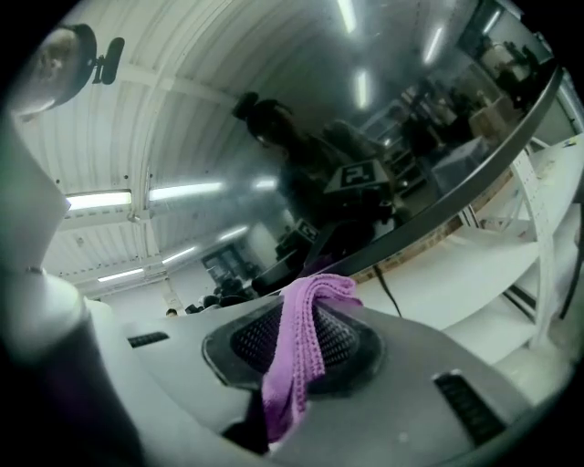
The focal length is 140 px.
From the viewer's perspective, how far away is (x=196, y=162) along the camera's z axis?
64.02 inches

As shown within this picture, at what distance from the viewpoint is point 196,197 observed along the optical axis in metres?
2.189

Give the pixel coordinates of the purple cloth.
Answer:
[301,350]

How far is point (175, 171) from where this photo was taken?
151.6cm

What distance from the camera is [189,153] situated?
143.6cm

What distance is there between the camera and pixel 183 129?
3.692 ft

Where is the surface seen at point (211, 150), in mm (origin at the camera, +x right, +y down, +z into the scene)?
(-1171, -1143, 1594)

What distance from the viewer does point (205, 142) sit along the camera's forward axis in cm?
145.1

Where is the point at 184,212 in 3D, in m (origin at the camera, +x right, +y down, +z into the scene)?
(-2.177, -0.383, 2.292)

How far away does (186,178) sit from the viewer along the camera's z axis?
1736 millimetres

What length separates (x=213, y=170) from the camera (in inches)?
75.39
